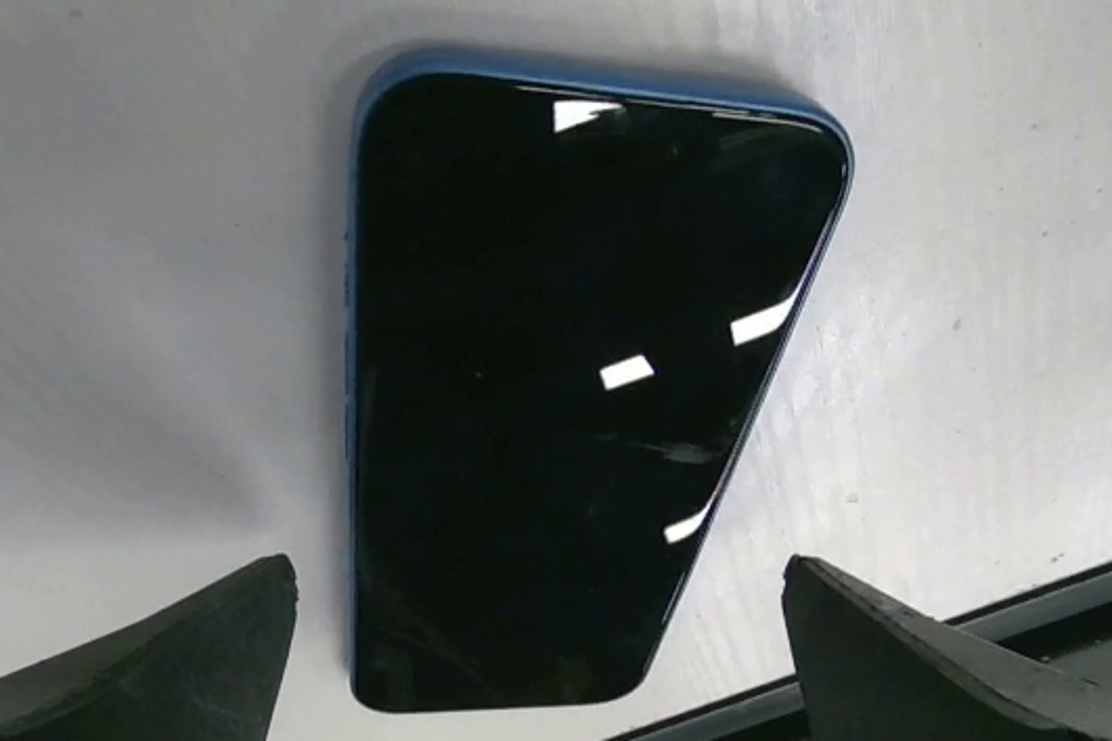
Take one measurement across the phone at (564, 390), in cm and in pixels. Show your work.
Real size ≈ 7.0 cm
Opposite edges: (348, 381), (758, 399)
Size in the image = √((758 − 348)² + (399 − 381)²) = 410 px
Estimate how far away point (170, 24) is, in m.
0.10
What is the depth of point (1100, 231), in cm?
14.2
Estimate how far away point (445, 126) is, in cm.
10.5
